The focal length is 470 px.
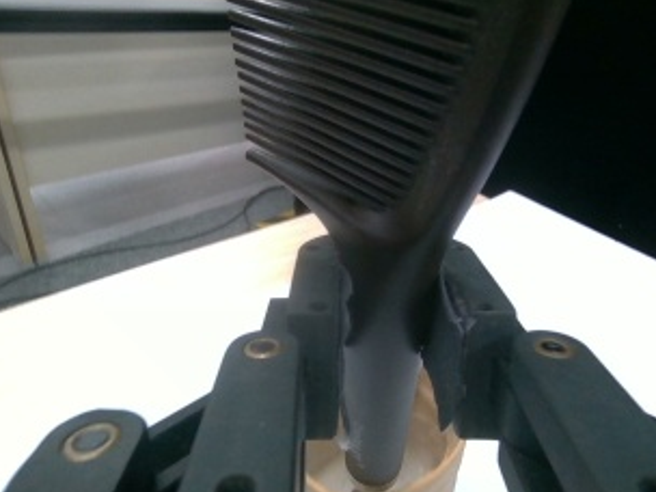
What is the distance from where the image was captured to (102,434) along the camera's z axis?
56 mm

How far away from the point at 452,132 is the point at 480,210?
452mm

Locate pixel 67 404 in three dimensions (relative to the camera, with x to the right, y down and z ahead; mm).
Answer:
(-136, 83, 247)

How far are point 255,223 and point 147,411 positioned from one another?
1488 millimetres

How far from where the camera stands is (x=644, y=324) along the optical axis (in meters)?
0.36

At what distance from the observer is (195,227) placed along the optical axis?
1.65m

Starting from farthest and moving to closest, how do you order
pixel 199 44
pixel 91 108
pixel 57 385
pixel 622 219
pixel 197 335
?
pixel 199 44 > pixel 91 108 > pixel 622 219 > pixel 197 335 > pixel 57 385

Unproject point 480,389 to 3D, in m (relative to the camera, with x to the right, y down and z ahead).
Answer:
(0.026, 0.024, 0.078)

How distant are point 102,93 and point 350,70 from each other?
1.38 metres

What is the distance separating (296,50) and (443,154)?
0.092 feet

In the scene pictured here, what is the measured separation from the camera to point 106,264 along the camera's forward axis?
1425 millimetres

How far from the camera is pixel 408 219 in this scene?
0.07 meters

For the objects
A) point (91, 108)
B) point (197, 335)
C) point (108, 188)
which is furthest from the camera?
point (108, 188)

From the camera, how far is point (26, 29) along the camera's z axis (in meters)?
0.76

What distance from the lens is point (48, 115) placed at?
3.902 ft

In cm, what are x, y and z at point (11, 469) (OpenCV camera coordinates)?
(-14.5, 10.3, 21.6)

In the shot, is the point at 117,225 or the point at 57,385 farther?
the point at 117,225

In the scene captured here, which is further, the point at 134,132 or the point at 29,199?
the point at 134,132

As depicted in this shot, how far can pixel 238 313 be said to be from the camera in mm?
319

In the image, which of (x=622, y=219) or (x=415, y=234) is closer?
(x=415, y=234)

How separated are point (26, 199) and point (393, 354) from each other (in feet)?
4.68

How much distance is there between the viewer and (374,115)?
2.75 inches

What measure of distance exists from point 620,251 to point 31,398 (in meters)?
0.49
